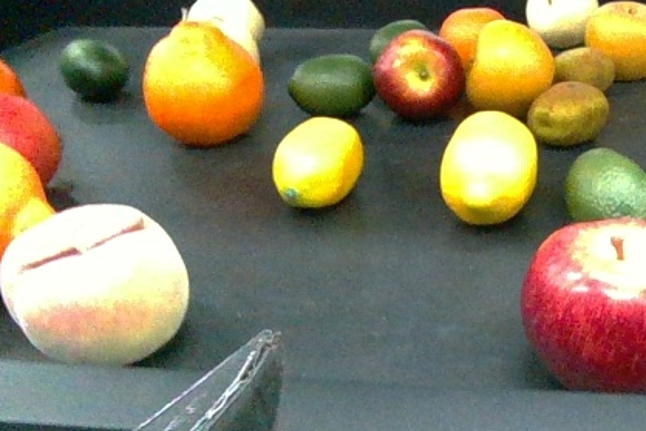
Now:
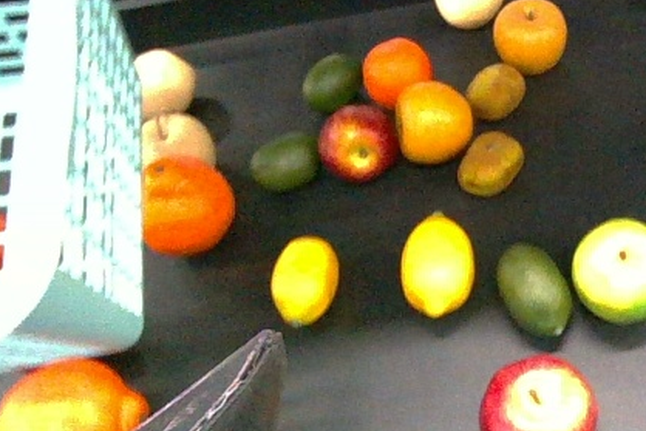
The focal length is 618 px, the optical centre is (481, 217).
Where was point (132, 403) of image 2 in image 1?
out of view
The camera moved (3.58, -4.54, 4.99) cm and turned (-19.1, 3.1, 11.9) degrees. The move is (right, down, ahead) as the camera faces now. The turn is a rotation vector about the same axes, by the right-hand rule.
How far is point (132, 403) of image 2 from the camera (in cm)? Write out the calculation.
In image 1: out of view, so can't triangulate
Estimated depth ~ 49.6 cm
